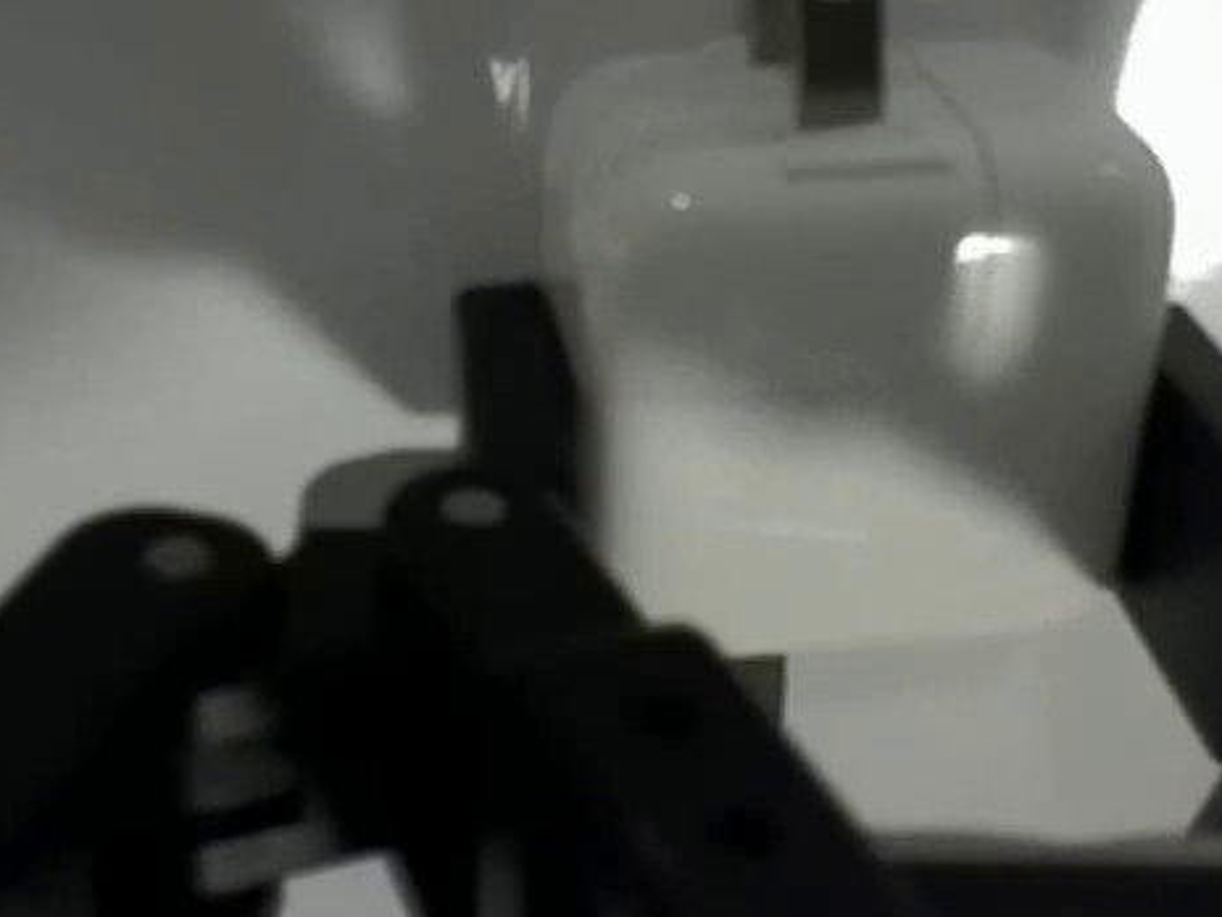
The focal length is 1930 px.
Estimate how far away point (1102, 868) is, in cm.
9.6
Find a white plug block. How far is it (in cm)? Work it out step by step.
Position in the image: (862, 291)
Endpoints: (576, 351), (1155, 344)
Span in pixels = sqrt((1155 - 576)^2 + (351 - 344)^2) = 579 px
Real span ≈ 4.6 cm
Depth = focal length * real span / span in pixels = 1930 * 4.6 / 579 = 15.3 cm
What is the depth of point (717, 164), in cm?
14.9
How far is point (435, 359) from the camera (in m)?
0.18
